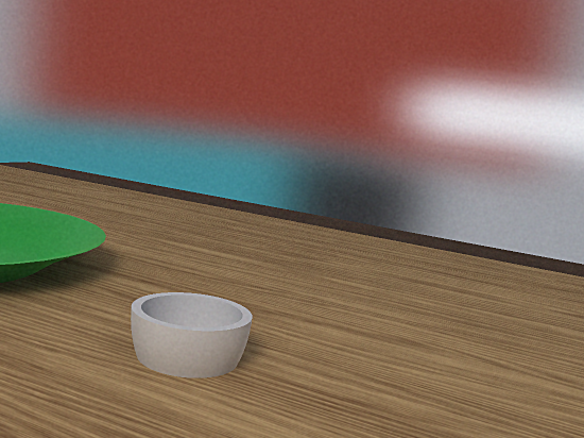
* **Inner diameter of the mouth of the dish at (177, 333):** 4.5 cm
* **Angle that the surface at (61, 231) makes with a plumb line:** 64 deg
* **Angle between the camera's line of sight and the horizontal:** 9 deg
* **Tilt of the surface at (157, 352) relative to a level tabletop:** 78 deg
